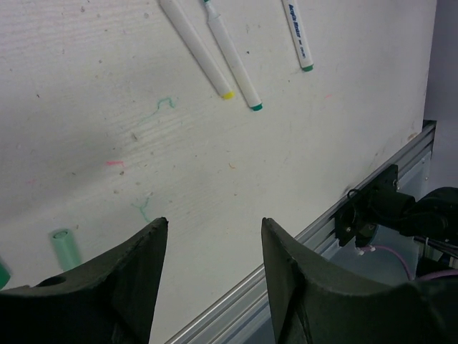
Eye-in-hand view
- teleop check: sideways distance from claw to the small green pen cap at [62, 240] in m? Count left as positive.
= 0.114
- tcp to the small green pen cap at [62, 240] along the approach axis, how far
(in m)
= 0.017
